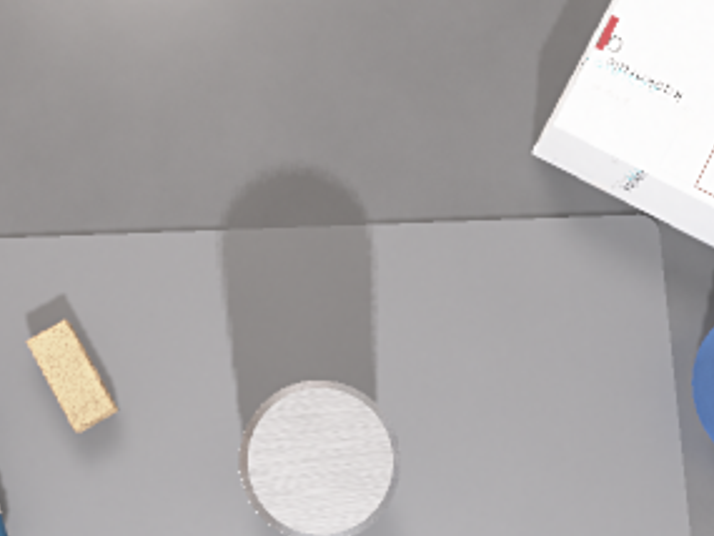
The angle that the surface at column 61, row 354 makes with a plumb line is 90 degrees.
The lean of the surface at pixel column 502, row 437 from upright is 90 degrees.
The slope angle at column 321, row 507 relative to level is 0 degrees.
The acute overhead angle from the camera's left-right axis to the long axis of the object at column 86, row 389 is 59 degrees.
